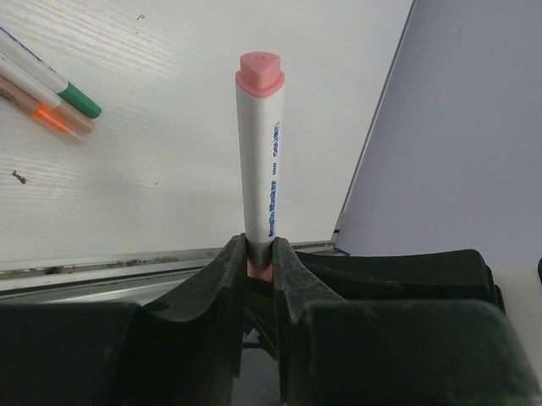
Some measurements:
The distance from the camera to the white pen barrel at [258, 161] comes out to ten centimetres.
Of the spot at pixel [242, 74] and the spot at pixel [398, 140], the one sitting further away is the spot at pixel [398, 140].
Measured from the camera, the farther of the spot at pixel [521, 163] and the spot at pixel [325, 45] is the spot at pixel [521, 163].
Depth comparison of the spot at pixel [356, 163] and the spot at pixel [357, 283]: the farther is the spot at pixel [356, 163].
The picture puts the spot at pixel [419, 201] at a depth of sixty-three centimetres.
